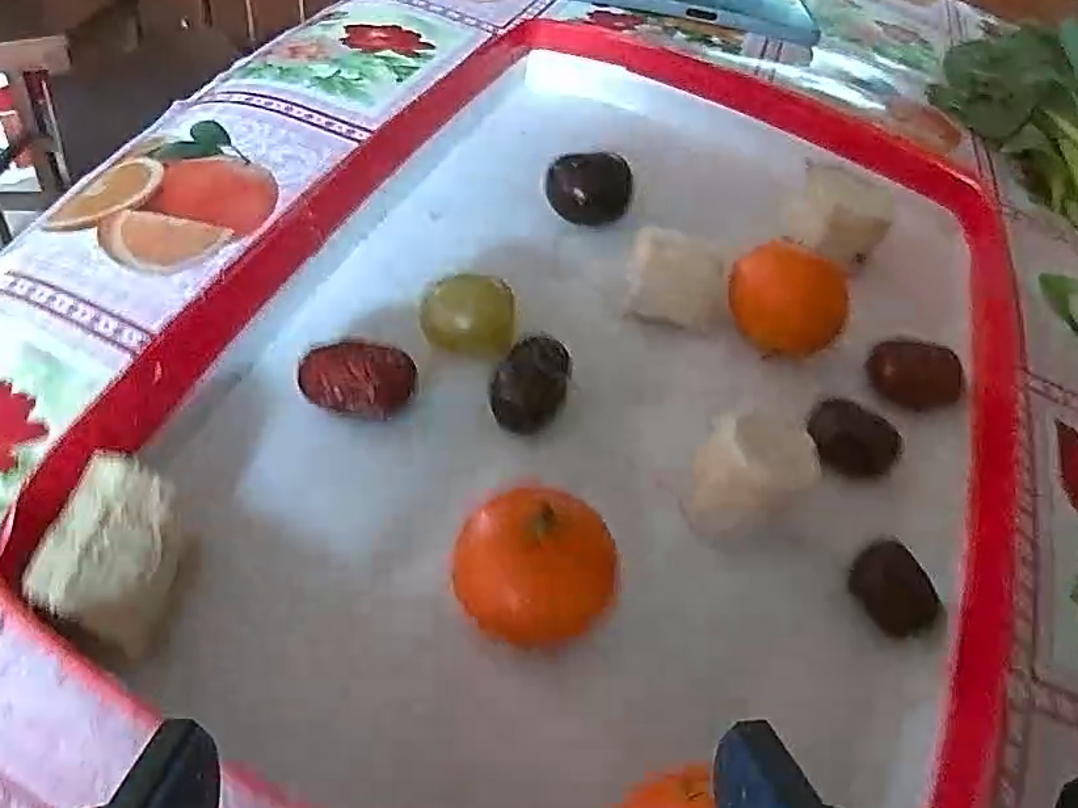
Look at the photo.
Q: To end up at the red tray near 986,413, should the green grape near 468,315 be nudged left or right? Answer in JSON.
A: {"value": "right"}
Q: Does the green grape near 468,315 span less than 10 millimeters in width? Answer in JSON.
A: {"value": false}
